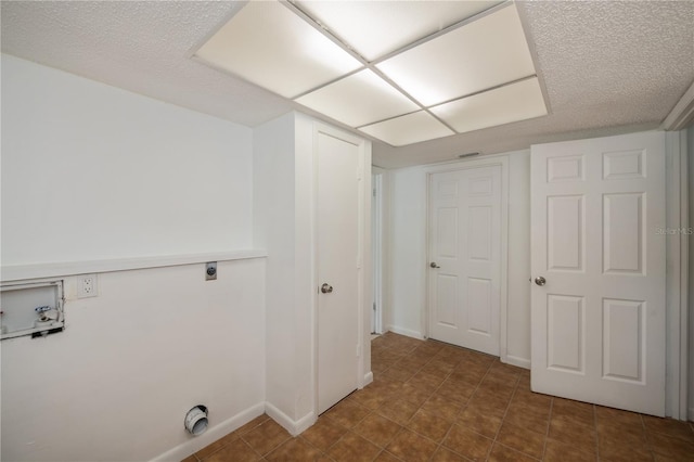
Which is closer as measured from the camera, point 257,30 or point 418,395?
point 257,30

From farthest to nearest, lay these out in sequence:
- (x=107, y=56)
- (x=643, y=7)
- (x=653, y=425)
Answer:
(x=653, y=425), (x=107, y=56), (x=643, y=7)

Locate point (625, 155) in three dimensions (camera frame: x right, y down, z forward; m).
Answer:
(2.14, -0.58, 2.12)

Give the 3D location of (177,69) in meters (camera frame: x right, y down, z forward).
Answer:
(-0.86, -0.81, 1.39)

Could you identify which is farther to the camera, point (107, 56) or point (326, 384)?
point (326, 384)

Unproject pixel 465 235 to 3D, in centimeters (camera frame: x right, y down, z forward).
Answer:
(139, 6, 321)

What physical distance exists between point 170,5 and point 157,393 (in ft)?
6.42

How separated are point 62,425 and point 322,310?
4.79ft

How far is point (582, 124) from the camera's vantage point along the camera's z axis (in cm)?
205

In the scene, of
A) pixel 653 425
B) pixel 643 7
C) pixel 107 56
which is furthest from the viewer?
pixel 653 425

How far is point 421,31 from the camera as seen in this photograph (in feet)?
3.69

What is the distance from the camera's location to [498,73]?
143cm

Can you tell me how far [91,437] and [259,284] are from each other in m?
1.16

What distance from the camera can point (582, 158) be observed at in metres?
2.22

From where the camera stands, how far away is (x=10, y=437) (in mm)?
1233

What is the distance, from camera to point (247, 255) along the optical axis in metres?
2.01

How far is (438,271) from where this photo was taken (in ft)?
11.2

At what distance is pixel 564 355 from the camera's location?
7.57 feet

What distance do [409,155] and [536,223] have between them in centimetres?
139

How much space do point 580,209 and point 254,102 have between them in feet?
8.61

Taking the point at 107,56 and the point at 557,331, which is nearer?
the point at 107,56

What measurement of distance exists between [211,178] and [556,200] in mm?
2767

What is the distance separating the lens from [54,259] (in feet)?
4.61
